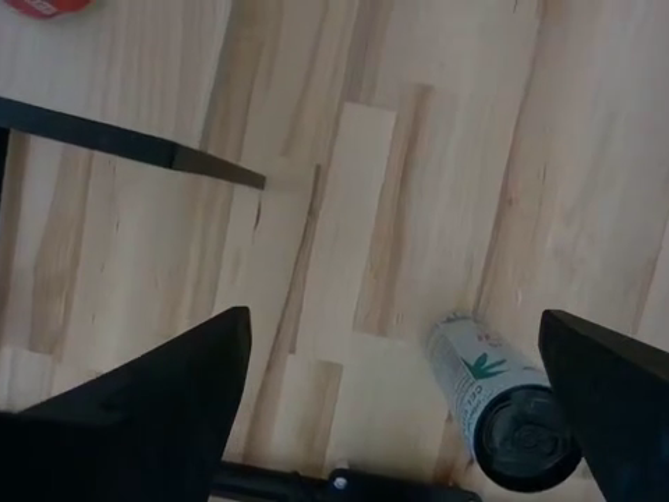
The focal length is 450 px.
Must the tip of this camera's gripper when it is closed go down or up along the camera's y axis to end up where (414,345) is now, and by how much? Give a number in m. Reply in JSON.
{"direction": "down", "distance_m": 0.056}

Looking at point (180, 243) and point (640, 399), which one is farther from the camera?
point (180, 243)

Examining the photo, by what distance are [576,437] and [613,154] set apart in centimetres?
32.4

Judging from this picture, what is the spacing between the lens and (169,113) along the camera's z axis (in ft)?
0.69

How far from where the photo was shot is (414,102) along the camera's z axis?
346mm

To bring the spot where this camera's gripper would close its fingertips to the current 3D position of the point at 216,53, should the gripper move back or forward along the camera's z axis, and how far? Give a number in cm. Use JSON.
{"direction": "forward", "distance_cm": 10.0}

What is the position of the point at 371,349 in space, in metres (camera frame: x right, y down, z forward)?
(0.030, 0.079, 0.363)

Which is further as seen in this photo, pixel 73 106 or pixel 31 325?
pixel 31 325

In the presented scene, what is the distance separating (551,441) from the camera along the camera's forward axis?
205 mm

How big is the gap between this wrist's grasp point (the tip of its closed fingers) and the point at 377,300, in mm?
253

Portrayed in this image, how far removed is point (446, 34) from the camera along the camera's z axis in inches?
13.39

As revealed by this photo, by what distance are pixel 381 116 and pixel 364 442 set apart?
264 millimetres

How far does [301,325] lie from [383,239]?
0.314 ft

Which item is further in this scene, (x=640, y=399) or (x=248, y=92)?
(x=248, y=92)

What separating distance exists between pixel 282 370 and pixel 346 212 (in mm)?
138

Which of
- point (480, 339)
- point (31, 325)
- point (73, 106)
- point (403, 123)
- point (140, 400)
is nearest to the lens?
point (140, 400)

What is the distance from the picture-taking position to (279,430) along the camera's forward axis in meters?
0.37

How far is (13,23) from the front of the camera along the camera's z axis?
0.694ft

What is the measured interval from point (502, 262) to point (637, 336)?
0.13 m

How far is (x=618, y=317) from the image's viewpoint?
35.0 centimetres

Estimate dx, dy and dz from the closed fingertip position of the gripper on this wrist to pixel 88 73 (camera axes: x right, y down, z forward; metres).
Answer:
(-0.129, -0.100, 0.103)

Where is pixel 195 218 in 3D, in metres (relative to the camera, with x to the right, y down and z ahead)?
(-0.108, -0.026, 0.363)

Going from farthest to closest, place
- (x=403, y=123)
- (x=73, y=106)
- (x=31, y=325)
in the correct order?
(x=31, y=325)
(x=403, y=123)
(x=73, y=106)

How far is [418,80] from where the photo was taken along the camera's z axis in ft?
1.13

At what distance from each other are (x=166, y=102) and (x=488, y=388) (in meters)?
0.20

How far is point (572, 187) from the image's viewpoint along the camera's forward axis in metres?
0.34

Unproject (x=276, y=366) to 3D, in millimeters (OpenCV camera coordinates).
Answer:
(-46, 93, 369)
